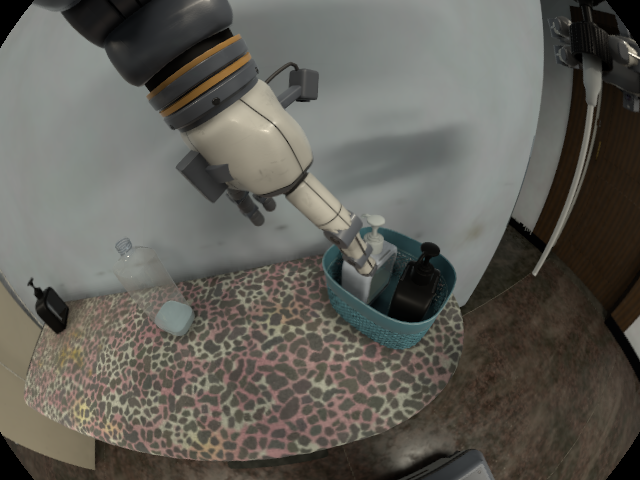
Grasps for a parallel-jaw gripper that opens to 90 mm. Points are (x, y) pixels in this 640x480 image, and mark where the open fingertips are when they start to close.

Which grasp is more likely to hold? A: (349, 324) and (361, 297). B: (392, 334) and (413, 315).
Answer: A

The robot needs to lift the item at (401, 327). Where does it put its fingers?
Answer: [[353, 330], [365, 298]]

